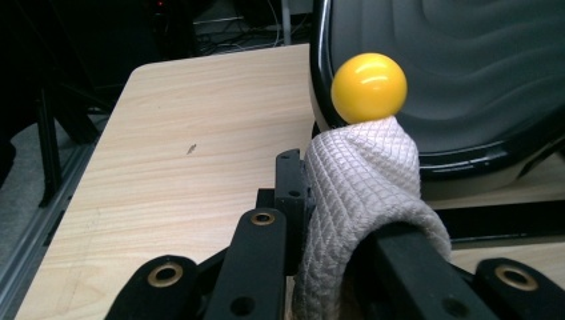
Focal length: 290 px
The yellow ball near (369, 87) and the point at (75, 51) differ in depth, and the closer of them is the yellow ball near (369, 87).
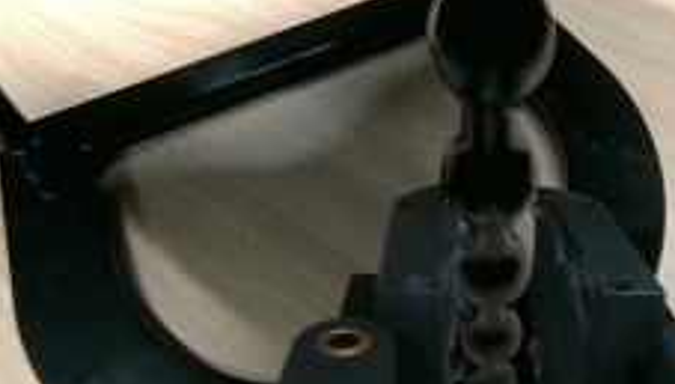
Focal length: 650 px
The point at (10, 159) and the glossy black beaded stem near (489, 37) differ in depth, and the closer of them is the glossy black beaded stem near (489, 37).
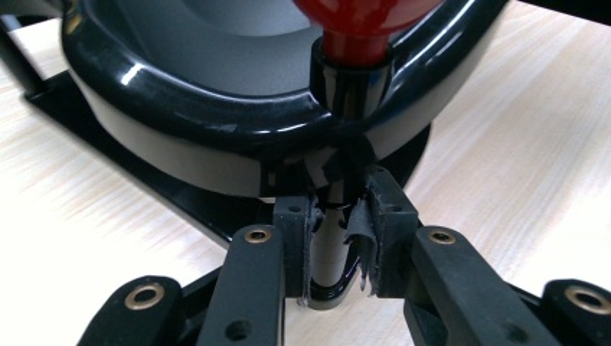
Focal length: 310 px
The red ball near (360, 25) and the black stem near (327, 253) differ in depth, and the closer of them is the red ball.
